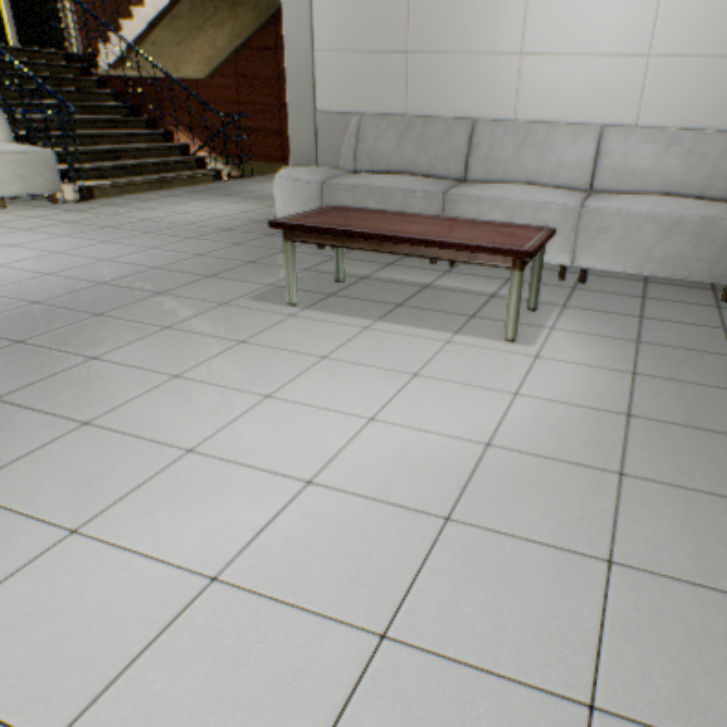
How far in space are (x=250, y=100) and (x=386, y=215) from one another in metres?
10.2

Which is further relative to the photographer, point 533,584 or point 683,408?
point 683,408

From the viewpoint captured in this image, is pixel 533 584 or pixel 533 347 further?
pixel 533 347

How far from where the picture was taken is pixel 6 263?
15.6 feet

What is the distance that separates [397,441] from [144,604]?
106cm

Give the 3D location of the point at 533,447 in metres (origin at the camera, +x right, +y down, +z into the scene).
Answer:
(0.67, 0.33, 2.22)

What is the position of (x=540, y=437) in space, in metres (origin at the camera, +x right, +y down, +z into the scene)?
(0.72, 0.30, 2.28)

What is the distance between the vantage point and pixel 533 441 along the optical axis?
88.8 inches

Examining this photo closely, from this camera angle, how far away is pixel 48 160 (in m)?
7.07

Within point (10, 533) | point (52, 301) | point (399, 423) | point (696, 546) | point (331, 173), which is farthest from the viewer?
point (331, 173)

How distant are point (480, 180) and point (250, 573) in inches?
167

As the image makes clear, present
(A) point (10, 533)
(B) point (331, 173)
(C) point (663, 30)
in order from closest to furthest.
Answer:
(A) point (10, 533)
(C) point (663, 30)
(B) point (331, 173)

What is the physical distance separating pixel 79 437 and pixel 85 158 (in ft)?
23.2

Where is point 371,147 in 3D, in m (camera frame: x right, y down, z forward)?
(0.11, -1.93, 5.41)

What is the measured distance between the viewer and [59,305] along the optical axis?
383cm

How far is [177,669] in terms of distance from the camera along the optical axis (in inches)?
53.4

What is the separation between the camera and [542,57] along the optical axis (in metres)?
4.77

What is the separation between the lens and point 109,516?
74.2 inches

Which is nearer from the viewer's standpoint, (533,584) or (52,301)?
(533,584)

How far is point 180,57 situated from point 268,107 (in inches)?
71.5

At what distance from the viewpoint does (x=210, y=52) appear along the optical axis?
11.9 meters

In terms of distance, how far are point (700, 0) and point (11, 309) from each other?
5.10 metres

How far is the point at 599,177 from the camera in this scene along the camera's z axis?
182 inches
